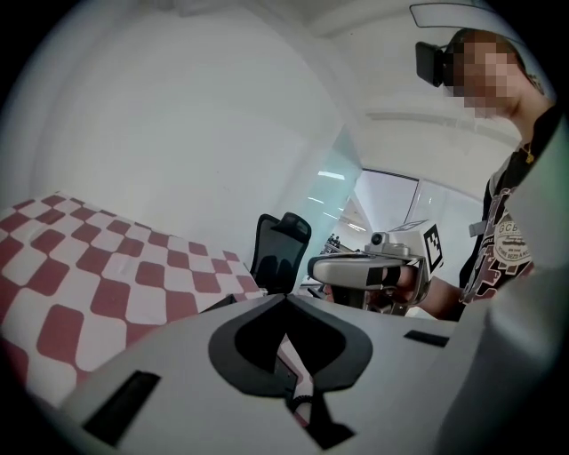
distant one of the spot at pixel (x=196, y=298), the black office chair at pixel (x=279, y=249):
The black office chair at pixel (x=279, y=249).
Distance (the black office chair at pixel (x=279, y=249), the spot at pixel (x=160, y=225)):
92.3 cm.
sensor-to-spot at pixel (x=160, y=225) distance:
78.2 cm.
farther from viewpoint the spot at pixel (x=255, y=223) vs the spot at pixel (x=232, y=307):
The spot at pixel (x=255, y=223).
